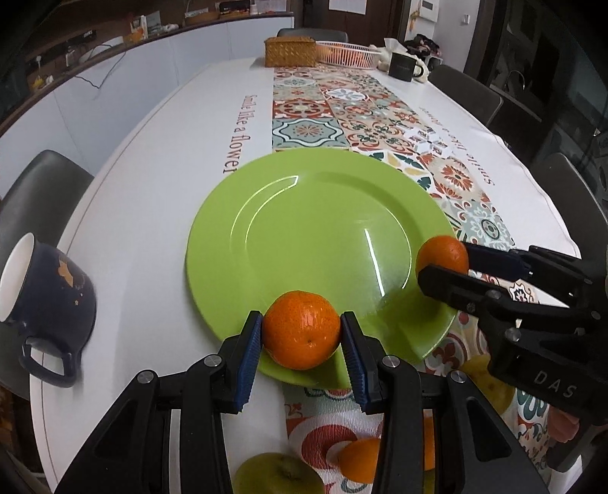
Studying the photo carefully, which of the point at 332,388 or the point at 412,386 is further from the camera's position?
the point at 332,388

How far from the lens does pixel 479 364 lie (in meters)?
0.101

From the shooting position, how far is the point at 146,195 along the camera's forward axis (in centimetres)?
21.7

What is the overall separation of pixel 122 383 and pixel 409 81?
949 millimetres

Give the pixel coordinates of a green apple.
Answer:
[279,475]

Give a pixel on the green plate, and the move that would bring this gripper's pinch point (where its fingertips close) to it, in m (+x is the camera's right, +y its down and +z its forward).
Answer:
(315, 236), offset (0.011, -0.052, 0.053)

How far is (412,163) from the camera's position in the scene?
257 millimetres

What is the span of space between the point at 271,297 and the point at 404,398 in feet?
0.366

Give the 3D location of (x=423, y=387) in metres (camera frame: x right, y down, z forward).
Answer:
(0.043, 0.046, 0.065)

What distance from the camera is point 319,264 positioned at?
17.1cm

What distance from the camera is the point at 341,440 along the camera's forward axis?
0.111 metres

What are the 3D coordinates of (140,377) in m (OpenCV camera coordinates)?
(-0.057, 0.042, 0.060)

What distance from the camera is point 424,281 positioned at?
11.6cm

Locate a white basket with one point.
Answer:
(347, 53)

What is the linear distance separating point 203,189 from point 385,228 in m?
0.181

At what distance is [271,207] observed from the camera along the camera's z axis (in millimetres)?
196

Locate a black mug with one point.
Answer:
(404, 67)

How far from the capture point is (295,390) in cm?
12.8

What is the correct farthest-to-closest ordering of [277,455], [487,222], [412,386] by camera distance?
[487,222] > [277,455] > [412,386]

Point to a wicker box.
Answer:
(290, 51)

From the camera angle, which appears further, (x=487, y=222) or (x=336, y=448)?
(x=487, y=222)

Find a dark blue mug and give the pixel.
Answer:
[41,293]

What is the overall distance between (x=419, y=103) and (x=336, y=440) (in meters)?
0.636
